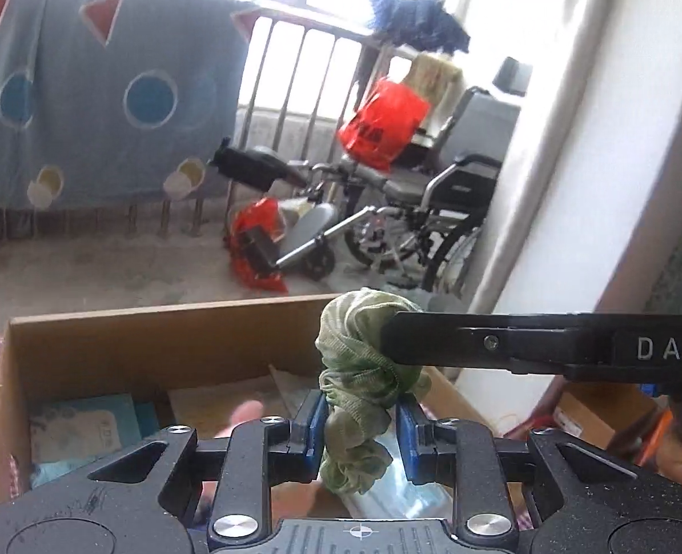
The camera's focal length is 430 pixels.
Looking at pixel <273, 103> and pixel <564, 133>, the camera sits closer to pixel <564, 133>.
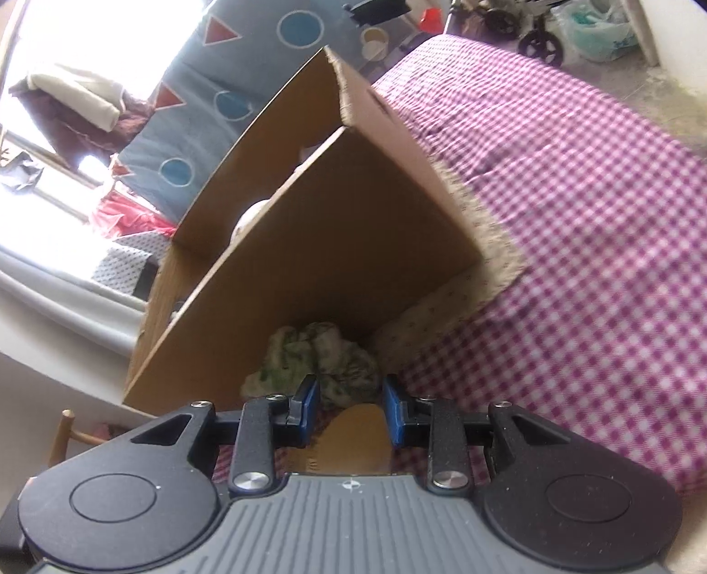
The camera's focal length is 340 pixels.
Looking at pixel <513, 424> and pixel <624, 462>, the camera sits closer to pixel <624, 462>.
